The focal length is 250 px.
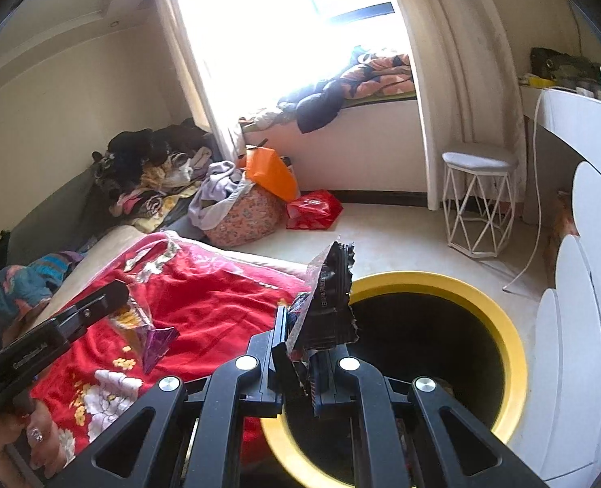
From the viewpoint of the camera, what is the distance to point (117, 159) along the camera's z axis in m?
1.392

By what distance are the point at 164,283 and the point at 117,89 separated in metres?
2.692

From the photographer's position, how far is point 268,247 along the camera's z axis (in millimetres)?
1513

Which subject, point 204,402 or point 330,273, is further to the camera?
point 330,273

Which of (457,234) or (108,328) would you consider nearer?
(108,328)

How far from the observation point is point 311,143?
1.548 meters

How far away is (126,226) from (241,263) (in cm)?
147.8

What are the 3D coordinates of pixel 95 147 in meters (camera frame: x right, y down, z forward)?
(-1.982, -0.968, 1.660)

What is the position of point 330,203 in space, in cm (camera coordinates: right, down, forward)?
(19.2, -26.0, 157.5)

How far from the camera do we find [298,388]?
7.4 cm

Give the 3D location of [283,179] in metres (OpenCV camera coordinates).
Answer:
(-0.108, -0.426, 1.597)

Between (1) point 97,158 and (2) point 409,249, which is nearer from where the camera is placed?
(2) point 409,249

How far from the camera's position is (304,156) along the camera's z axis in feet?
5.381

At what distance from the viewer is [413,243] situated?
1.136 meters

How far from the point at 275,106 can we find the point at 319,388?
192.2 cm

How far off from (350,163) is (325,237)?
505 millimetres

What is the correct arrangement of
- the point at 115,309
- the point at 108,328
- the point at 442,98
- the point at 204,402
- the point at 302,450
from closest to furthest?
the point at 204,402 < the point at 115,309 < the point at 302,450 < the point at 108,328 < the point at 442,98

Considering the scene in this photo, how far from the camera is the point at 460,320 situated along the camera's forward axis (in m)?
0.240

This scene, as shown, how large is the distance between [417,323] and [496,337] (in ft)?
0.386

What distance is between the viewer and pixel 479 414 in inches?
6.08

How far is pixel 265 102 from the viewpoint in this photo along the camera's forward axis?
73.13 inches

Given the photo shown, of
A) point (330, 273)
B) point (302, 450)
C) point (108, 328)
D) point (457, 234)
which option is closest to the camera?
point (330, 273)

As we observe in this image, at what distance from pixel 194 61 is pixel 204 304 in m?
1.921
